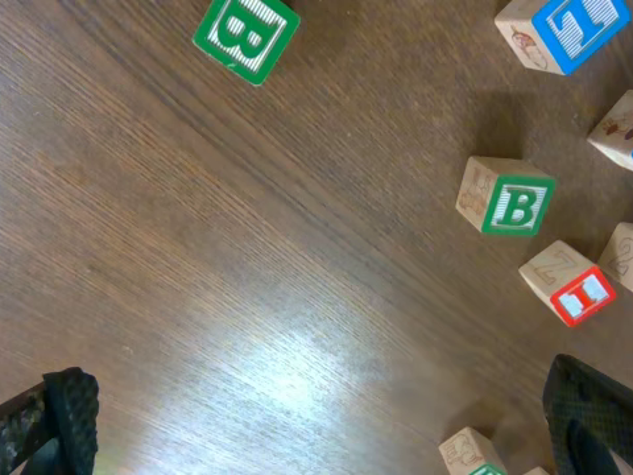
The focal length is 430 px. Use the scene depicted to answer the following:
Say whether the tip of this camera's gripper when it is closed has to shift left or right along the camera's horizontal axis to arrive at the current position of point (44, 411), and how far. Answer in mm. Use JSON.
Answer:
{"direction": "left", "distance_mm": 45}

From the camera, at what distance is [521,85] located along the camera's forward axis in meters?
0.208

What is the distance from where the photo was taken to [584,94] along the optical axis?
0.213 metres

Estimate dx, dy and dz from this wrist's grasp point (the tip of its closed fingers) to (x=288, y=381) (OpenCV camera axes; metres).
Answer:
(-0.016, 0.060, 0.184)

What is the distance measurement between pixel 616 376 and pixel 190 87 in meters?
0.345

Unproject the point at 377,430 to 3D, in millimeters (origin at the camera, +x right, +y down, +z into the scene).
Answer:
(44, 140, 311)

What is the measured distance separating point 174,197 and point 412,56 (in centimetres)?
13.2

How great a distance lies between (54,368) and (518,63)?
0.305 meters

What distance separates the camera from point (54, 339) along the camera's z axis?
0.244 m

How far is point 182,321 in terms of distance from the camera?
0.815 feet

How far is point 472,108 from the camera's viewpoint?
21.0 centimetres

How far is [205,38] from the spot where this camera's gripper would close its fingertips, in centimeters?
12.9

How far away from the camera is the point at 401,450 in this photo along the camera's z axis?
32.4 centimetres

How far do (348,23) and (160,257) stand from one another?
0.489ft

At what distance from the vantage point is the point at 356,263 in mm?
243

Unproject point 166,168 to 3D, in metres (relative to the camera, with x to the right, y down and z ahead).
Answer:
(-0.073, -0.034, 0.206)

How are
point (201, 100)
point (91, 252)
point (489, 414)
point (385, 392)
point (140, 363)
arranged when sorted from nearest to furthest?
1. point (201, 100)
2. point (91, 252)
3. point (140, 363)
4. point (385, 392)
5. point (489, 414)

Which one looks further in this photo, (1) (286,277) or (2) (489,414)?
(2) (489,414)

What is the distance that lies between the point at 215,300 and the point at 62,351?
9.8 cm

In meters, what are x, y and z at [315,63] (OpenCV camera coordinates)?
(0.000, -0.078, 0.193)

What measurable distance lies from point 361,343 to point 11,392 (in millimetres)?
220

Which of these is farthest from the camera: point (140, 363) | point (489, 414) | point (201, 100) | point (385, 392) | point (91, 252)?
point (489, 414)

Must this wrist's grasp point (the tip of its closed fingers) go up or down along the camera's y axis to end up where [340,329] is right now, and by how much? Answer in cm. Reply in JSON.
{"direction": "down", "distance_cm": 2.2}

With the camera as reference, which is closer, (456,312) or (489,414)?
(456,312)

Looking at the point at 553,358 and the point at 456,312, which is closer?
the point at 456,312

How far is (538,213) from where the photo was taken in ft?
0.678

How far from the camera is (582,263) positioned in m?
0.231
